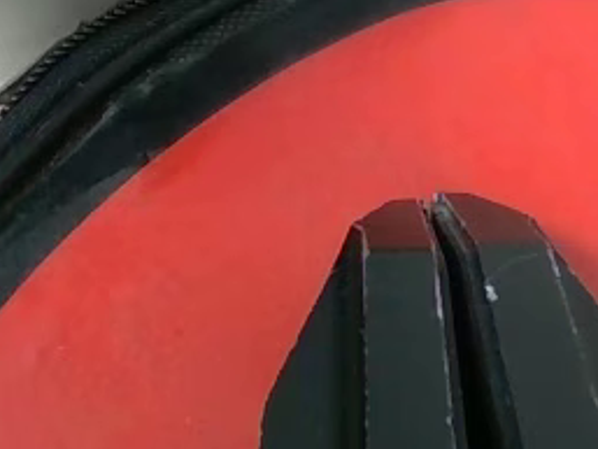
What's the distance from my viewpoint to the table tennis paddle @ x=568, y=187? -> 11.5 centimeters from the camera.
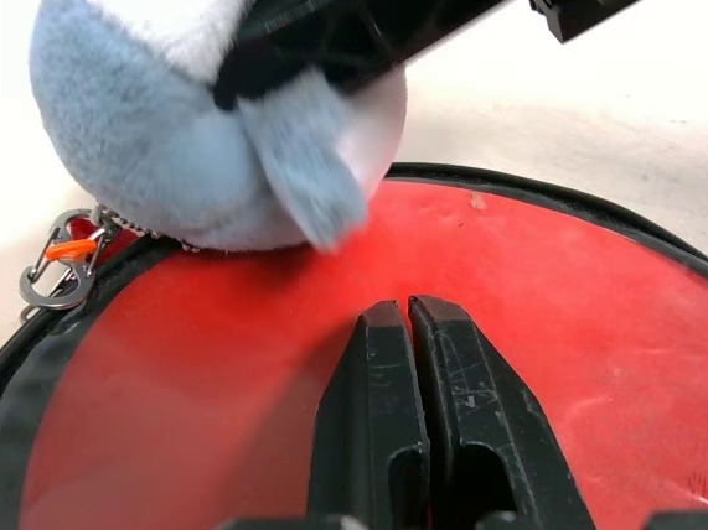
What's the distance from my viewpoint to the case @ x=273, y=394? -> 9.8 centimeters from the camera.
